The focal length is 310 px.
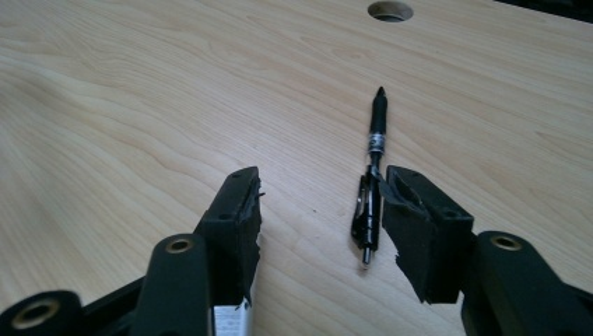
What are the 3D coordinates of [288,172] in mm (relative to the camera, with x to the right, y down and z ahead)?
(-5, 3, 205)

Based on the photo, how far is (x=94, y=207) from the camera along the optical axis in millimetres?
193

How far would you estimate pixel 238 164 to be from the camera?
0.21 m

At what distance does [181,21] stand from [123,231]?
253mm

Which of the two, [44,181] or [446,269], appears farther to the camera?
[44,181]

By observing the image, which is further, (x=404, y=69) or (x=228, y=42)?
(x=228, y=42)

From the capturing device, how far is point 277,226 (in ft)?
0.59

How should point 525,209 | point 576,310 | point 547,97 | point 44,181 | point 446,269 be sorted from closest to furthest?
1. point 576,310
2. point 446,269
3. point 525,209
4. point 44,181
5. point 547,97

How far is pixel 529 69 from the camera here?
26.7cm

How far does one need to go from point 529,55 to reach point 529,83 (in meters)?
0.04

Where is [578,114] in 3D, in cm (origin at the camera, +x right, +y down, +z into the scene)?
(21.7, -4.1, 23.2)

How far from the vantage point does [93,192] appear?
0.655 feet

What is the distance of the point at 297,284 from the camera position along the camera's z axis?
16.0 centimetres

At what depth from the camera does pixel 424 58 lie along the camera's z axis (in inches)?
11.03

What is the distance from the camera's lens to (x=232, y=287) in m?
0.08

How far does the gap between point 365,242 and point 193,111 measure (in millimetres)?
168

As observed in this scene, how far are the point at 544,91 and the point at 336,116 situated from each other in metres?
0.18
